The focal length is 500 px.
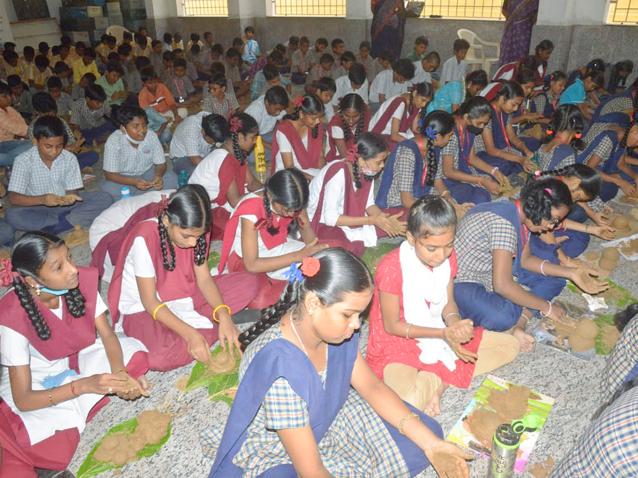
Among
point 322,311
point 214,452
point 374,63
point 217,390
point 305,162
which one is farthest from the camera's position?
point 374,63

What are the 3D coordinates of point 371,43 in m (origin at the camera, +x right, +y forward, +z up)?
(1.03, 9.72, 3.84)

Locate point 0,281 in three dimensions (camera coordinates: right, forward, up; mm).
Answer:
(-1261, 1959, -167)

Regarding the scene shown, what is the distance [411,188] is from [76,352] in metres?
2.44

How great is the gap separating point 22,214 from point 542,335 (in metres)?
3.68

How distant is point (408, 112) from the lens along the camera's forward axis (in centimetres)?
536

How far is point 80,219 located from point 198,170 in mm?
1112

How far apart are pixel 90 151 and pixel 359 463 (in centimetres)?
497

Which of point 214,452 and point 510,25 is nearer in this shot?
point 214,452

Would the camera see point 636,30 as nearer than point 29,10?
Yes

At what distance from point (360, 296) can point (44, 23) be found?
13.7 metres

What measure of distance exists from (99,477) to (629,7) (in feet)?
30.8

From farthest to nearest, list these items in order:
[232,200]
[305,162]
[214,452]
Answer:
[305,162]
[232,200]
[214,452]

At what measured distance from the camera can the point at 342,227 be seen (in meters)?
3.50

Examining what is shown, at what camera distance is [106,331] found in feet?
7.34

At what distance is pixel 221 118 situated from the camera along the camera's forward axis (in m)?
3.90

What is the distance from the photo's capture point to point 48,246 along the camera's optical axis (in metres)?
1.94

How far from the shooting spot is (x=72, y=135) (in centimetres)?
512

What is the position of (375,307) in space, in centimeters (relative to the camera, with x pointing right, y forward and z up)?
(28, 241, -33)

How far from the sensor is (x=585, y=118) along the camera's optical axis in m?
6.28

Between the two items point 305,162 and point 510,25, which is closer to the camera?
point 305,162

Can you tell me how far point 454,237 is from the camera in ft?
7.06

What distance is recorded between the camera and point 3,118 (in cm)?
521
